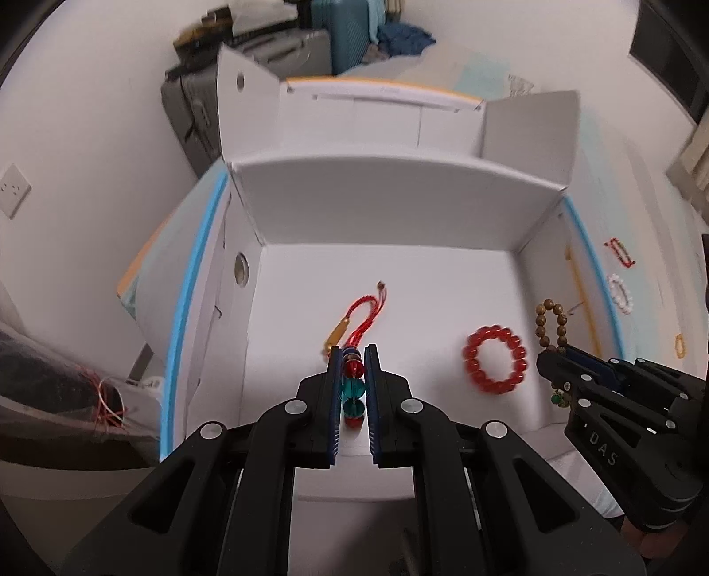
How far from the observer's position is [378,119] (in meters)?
0.366

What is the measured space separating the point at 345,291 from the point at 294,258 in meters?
0.070

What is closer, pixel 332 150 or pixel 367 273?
pixel 332 150

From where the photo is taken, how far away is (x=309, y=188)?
229mm

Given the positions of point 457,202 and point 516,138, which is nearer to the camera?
point 457,202

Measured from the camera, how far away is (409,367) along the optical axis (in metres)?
0.247

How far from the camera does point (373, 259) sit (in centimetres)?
29.7

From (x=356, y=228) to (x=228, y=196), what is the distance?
134mm

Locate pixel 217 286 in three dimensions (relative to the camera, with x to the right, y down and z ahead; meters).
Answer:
(-0.105, -0.003, 0.193)

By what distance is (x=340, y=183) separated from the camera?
225 millimetres

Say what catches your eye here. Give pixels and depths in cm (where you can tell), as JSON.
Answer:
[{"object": "red string bracelet", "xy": [361, 317]}, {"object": "red bead bracelet", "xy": [496, 366]}, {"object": "big white box", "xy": [390, 213], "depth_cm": 25.9}]

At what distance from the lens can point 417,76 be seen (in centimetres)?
59.3

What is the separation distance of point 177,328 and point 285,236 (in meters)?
0.174

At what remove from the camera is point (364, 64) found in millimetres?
665

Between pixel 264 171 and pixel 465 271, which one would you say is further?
pixel 465 271

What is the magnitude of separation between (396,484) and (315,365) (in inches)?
5.57

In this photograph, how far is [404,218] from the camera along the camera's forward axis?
0.264 meters

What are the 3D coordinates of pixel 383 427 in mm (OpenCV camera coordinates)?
(9, 39, 72)
